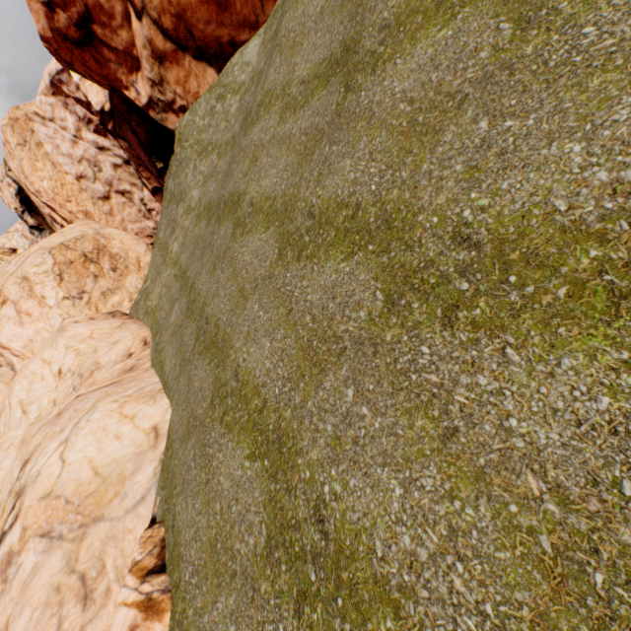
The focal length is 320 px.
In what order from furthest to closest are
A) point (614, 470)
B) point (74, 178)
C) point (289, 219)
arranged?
point (74, 178)
point (289, 219)
point (614, 470)

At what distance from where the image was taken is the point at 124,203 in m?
51.3

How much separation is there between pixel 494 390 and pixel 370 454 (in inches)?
49.7

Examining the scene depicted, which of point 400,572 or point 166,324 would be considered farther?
point 166,324

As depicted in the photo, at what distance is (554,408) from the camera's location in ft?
6.97

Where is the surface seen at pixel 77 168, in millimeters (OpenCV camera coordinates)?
(-37475, -23199, 49656)

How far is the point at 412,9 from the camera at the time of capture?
4.58 m

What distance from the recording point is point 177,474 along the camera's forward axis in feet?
21.5

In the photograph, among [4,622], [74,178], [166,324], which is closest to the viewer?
[4,622]

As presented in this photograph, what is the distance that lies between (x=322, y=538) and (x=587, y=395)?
2584 mm

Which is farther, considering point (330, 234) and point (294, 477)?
point (330, 234)

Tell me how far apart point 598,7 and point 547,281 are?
2.54 m

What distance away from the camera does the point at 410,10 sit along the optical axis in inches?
182

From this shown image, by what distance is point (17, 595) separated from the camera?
7035 millimetres

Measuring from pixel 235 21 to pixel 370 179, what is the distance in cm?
1794

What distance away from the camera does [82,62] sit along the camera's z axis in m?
21.2

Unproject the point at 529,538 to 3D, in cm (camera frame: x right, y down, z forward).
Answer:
(136, 142, 200)

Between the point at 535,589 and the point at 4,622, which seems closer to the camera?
the point at 535,589

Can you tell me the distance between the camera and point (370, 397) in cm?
321

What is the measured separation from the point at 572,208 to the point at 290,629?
4438mm

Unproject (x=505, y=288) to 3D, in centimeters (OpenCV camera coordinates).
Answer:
(154, -22, 257)

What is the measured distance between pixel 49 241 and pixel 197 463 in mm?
30298

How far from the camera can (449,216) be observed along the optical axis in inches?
126
